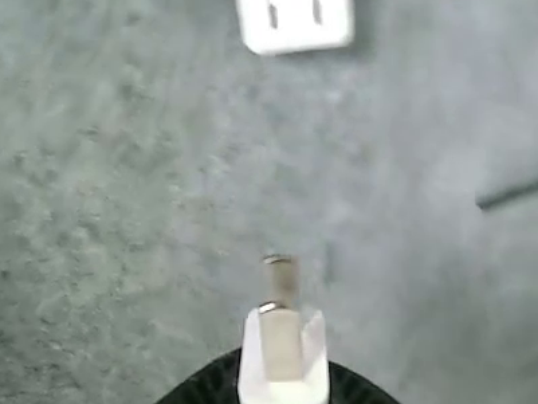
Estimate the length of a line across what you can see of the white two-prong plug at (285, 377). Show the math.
True size ≈ 1.7 cm
Opposite edges: (239, 372), (330, 382)
Size in pixels = √((330 − 239)² + (382 − 372)²) = 92 px
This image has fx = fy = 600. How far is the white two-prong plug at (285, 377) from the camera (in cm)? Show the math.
Depth = focal length × true size ÷ size in pixels = 600 × 1.7 ÷ 92 = 11.1 cm
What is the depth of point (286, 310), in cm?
10.8
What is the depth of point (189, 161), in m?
0.202
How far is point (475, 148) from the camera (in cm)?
20.0
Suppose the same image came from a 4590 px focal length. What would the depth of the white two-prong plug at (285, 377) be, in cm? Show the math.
Depth = focal length × true size ÷ size in pixels = 4590 × 1.7 ÷ 92 = 84.8 cm
